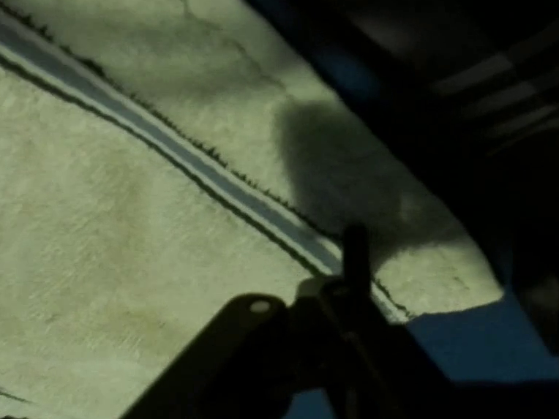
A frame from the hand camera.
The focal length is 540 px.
The depth at the white cloth seen at <60, 217> is 187 mm.
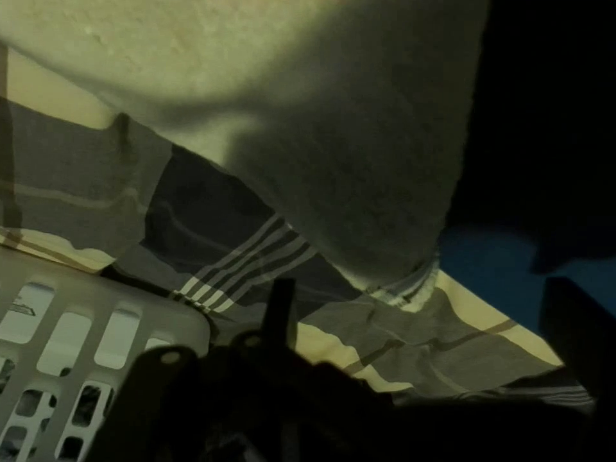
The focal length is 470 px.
The depth at the white cloth seen at <330, 161> is 143 mm.
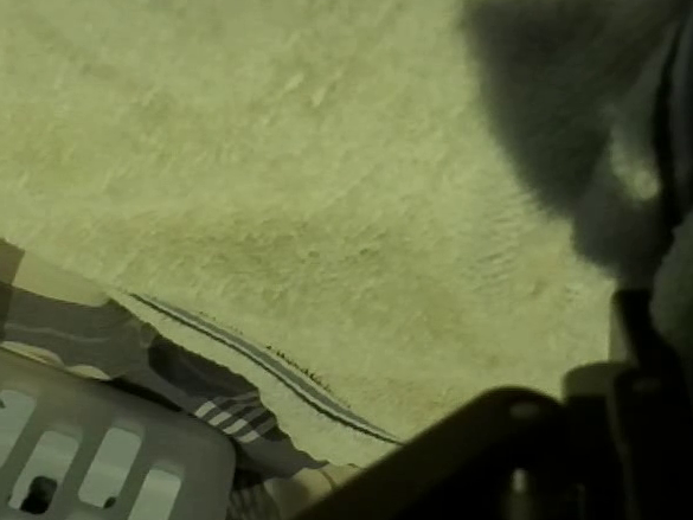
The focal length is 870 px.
The depth at the white cloth seen at <249, 97> is 178 mm.
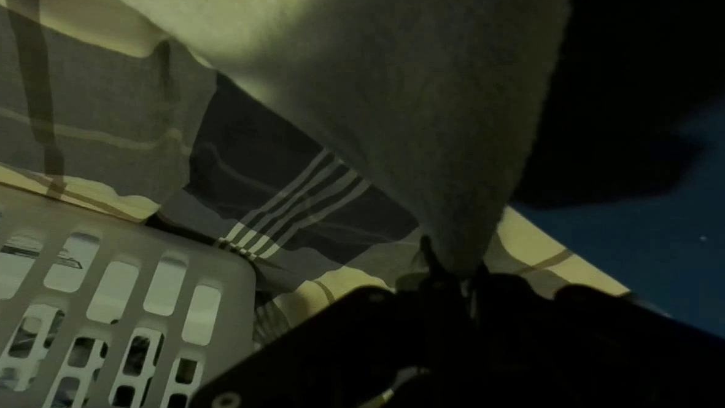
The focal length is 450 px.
The depth at the spot at <3, 160> is 265 mm.
